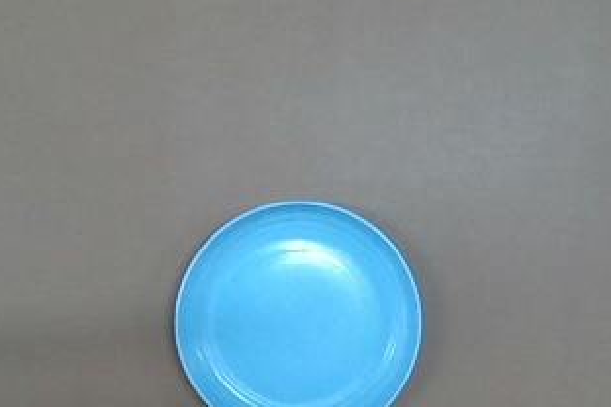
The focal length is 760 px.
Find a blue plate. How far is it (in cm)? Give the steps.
Location: (300, 321)
Edges: (175, 323), (422, 323)
Size in the image = 422 - 175 = 247 px
True size ≈ 19.7 cm
Distance from the camera = focal length × true size / size in the image = 760 × 19.7 / 247 = 60.6 cm
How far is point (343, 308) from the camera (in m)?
0.622
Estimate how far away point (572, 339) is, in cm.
62.8
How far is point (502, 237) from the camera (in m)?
0.618
